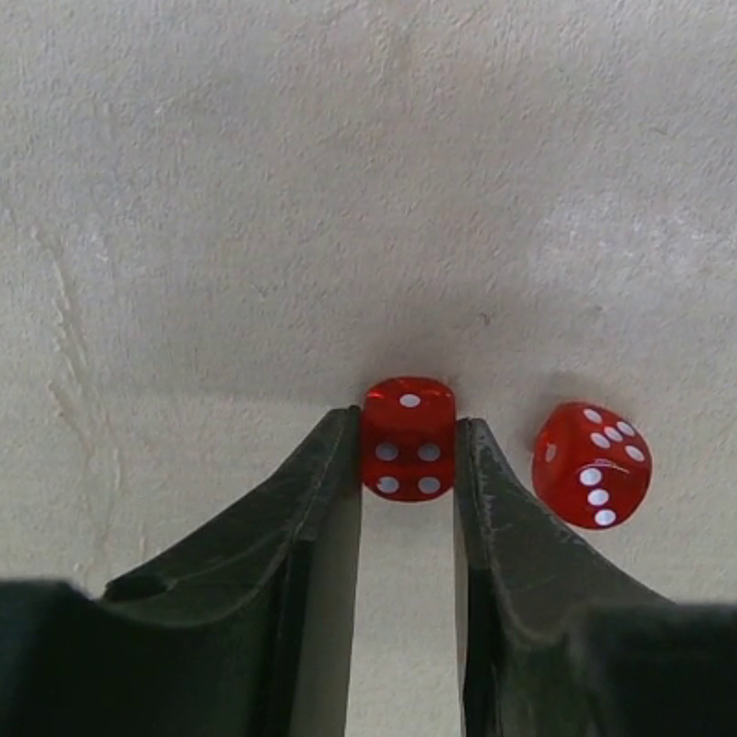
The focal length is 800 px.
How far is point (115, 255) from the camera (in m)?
0.142
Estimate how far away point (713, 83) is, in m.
0.131
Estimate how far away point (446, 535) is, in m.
0.088
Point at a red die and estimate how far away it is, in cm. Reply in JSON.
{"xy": [588, 450], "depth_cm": 14.8}
